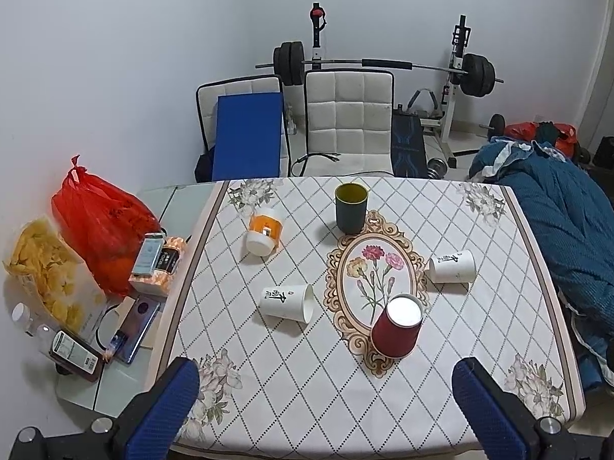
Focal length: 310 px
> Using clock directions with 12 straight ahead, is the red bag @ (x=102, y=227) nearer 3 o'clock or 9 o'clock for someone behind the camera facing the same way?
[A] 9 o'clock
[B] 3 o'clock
A
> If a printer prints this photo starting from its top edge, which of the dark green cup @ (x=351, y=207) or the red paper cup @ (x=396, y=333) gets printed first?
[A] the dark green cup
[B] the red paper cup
A
